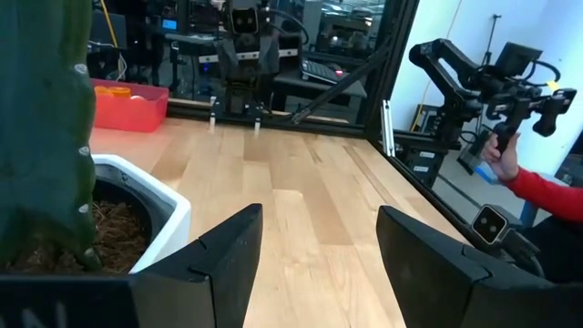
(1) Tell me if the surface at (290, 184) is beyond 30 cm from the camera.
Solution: Yep.
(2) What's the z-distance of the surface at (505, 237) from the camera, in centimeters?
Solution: Approximately 40.4 cm.
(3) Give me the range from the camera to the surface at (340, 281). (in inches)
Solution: Approximately 12.6 in.
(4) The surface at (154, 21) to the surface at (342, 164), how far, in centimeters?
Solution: Approximately 282.6 cm.
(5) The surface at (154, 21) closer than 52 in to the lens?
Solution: Nope.
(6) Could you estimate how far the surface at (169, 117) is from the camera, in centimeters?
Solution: Approximately 70.9 cm.
